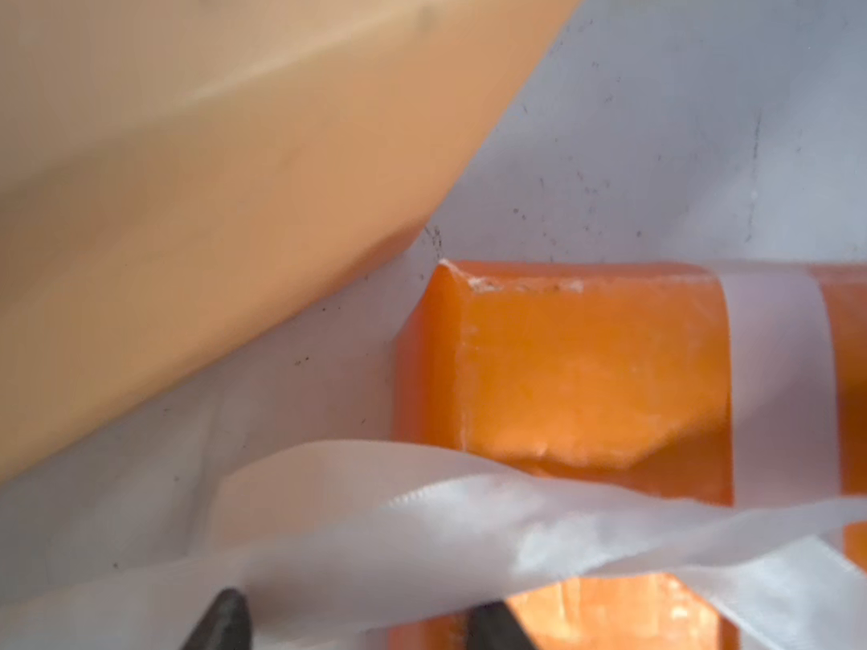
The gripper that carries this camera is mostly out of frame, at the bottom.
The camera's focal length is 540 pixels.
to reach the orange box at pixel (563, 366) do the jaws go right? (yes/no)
Yes.
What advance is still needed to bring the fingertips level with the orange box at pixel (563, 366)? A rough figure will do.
Roughly 3 cm.
